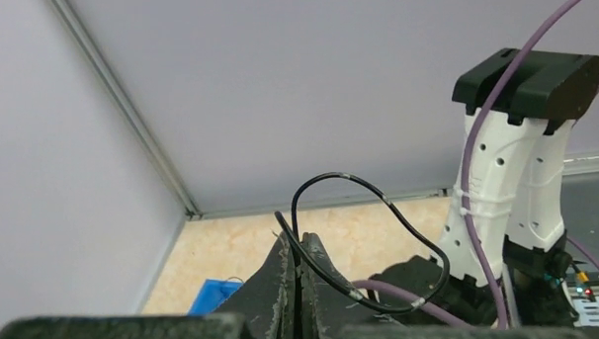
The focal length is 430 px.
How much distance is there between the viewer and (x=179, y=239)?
104.3 cm

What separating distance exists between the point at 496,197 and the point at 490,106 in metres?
0.088

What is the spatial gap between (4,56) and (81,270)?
39.9 cm

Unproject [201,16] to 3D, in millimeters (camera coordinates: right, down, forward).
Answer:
(-184, -285, 808)

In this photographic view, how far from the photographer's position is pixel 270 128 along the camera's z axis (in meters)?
0.947

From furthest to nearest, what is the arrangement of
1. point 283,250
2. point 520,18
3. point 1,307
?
point 520,18 > point 1,307 > point 283,250

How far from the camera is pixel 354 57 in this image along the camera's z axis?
2.656 ft

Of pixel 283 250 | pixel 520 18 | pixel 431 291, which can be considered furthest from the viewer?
pixel 520 18

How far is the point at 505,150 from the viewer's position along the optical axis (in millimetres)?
404

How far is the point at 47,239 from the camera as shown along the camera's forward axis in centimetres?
74.7

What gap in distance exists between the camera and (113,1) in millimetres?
820

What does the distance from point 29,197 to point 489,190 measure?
0.718 meters

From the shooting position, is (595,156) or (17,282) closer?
(17,282)

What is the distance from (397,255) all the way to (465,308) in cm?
37.7

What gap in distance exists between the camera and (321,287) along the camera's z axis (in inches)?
3.87

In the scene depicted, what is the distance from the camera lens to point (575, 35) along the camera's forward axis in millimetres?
713

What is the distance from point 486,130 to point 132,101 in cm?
79.1

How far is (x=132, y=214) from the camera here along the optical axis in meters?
0.959

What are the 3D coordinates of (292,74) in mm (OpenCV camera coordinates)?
(-15, -187, 854)

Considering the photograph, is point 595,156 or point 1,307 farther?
point 595,156

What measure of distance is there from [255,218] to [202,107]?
0.285 meters

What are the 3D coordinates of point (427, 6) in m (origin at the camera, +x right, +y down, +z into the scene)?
(0.215, -0.274, 0.728)

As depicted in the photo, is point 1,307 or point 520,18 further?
point 520,18
